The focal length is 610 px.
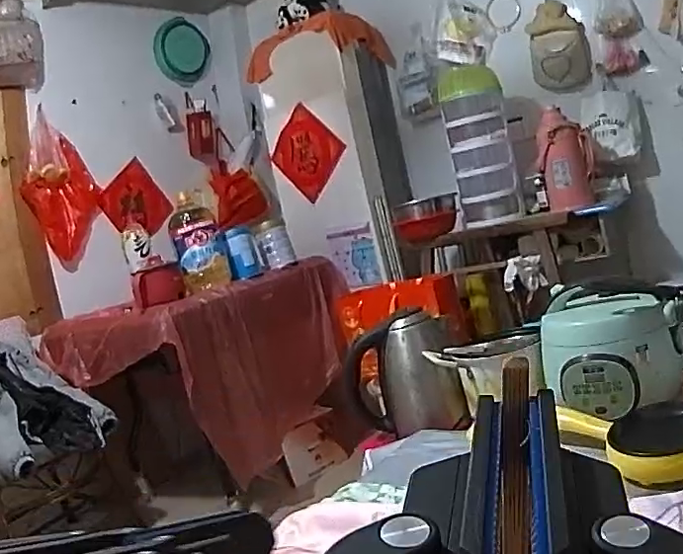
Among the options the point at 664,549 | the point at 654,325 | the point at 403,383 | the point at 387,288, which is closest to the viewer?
the point at 664,549

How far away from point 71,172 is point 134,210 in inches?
15.41

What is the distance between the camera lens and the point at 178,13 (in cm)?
306.1

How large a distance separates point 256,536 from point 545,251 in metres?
1.967

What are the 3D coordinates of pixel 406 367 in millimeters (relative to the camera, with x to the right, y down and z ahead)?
(110, 157, 1042)

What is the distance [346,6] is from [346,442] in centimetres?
202.2

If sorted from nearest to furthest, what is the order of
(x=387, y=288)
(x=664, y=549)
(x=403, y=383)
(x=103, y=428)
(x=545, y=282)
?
(x=664, y=549) < (x=403, y=383) < (x=103, y=428) < (x=545, y=282) < (x=387, y=288)

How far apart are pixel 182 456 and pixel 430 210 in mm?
1525

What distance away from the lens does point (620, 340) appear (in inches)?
30.48

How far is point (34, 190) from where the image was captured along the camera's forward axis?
2.358 m

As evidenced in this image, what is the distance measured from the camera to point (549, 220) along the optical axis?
1983mm

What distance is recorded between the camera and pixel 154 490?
94.03 inches

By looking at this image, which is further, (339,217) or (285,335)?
(339,217)

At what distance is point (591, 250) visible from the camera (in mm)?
2018

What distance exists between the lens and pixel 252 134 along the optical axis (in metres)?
3.176

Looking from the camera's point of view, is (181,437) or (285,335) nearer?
(285,335)

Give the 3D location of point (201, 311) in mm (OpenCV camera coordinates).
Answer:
(-430, 103, 1812)

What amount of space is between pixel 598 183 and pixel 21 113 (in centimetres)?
244.1

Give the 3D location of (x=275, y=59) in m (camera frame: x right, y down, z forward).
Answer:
(-0.344, -0.983, 2.686)

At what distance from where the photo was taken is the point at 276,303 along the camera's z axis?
209.3 centimetres

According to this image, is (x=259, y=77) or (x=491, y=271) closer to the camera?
(x=491, y=271)

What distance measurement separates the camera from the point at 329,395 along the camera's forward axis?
7.468 ft

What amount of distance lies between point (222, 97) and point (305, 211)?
99.4 cm
